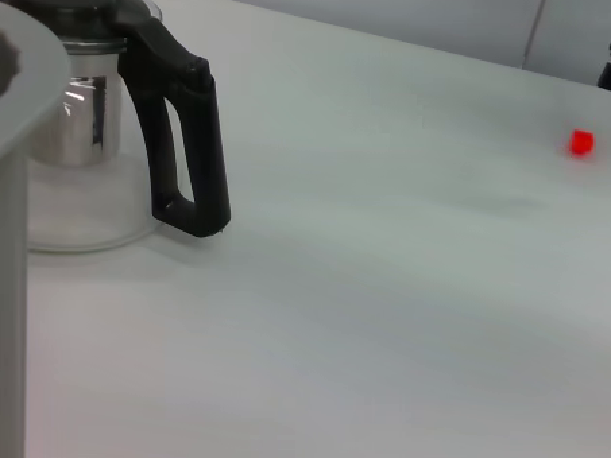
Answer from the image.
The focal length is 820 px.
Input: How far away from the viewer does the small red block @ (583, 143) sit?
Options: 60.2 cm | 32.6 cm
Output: 60.2 cm
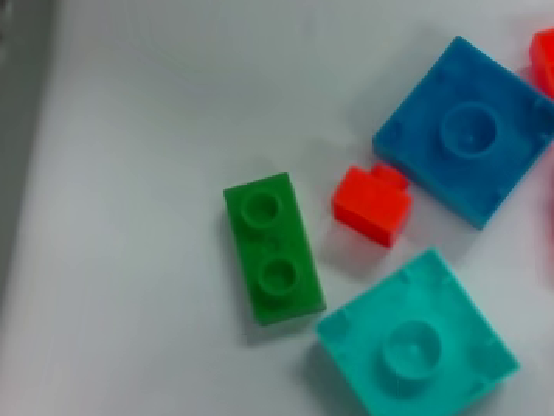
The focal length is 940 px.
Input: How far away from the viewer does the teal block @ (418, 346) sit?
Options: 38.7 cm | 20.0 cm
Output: 20.0 cm
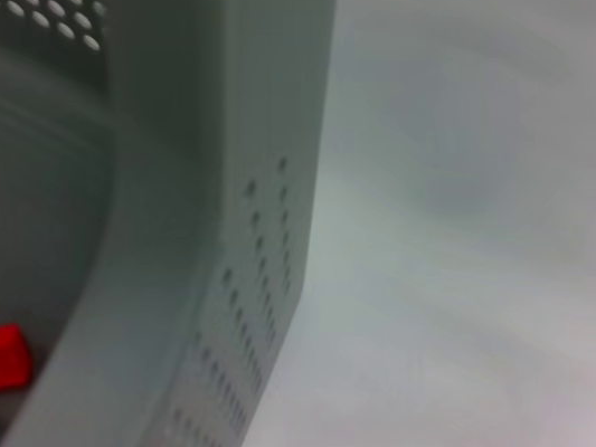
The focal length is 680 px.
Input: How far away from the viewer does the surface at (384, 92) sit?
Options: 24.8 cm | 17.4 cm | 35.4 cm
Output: 24.8 cm
